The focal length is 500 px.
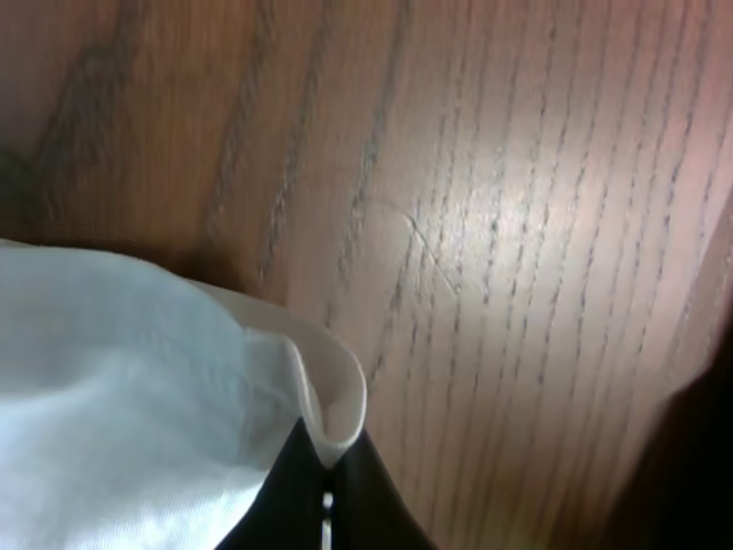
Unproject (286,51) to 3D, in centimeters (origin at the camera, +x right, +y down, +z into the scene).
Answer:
(-1.6, -4.4, 9.6)

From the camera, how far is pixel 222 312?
0.337 ft

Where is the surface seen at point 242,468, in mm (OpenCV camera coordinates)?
(-29, 44, 112)

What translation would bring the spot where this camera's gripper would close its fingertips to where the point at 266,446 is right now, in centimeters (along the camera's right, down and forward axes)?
(-1.5, 0.4, 1.6)

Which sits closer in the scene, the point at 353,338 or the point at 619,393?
the point at 353,338

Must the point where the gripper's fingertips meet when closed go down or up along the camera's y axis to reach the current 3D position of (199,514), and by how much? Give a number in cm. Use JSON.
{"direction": "down", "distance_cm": 2.2}

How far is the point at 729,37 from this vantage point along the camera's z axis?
0.393ft

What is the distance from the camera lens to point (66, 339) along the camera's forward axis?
0.097 metres

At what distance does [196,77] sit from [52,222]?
41mm

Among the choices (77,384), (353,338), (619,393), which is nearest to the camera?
(77,384)

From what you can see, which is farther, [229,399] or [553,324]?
[553,324]

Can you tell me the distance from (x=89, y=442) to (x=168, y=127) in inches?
2.78

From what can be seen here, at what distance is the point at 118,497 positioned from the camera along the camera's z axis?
0.109 metres

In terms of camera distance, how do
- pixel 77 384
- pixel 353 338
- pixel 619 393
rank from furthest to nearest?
pixel 619 393
pixel 353 338
pixel 77 384

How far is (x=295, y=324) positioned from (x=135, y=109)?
0.056 m

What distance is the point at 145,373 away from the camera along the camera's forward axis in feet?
0.337

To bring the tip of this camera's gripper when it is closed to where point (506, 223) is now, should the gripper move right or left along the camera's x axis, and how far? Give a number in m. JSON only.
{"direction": "right", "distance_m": 0.041}

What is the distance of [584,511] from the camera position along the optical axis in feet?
0.545

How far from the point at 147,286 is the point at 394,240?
55 millimetres

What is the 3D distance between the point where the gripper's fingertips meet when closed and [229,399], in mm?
27

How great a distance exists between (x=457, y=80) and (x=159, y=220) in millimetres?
70

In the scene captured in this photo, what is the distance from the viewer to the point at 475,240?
122 mm

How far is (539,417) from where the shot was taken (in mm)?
147

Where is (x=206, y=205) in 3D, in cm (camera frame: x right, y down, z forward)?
(-3.4, -1.5, 10.2)

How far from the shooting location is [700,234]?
138mm

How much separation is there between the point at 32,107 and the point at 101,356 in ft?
0.166

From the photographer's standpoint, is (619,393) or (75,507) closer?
(75,507)
